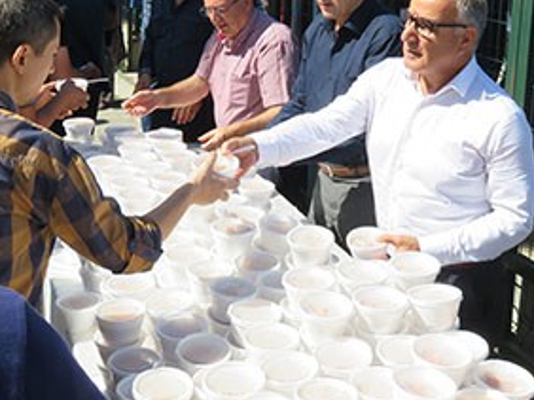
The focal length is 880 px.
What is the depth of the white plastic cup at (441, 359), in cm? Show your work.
Edges: (415, 338), (471, 370)
Actual size ≈ 13.9 cm
Size in pixels = √((471 − 415)² + (370 − 338)²) = 64 px
Distance from the camera = focal length × actual size ÷ size in pixels = 880 × 13.9 ÷ 64 = 191.1 cm
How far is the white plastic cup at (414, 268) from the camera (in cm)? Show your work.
Edges: (389, 267), (441, 267)
Actual size ≈ 13.3 cm
Size in pixels = 441 − 389 = 52 px
Distance from the camera = focal length × actual size ÷ size in pixels = 880 × 13.3 ÷ 52 = 225.1 cm
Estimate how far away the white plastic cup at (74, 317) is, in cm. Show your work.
Edges: (77, 292), (77, 343)
Actual size ≈ 12.7 cm
Size in pixels = 343 − 292 = 51 px
Distance from the camera = focal length × actual size ÷ size in pixels = 880 × 12.7 ÷ 51 = 219.1 cm
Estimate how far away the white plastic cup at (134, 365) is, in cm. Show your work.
Edges: (108, 373), (160, 355)
Actual size ≈ 12.2 cm
Size in pixels = √((160 − 108)² + (373 − 355)²) = 55 px
Distance from the camera = focal length × actual size ÷ size in pixels = 880 × 12.2 ÷ 55 = 195.2 cm
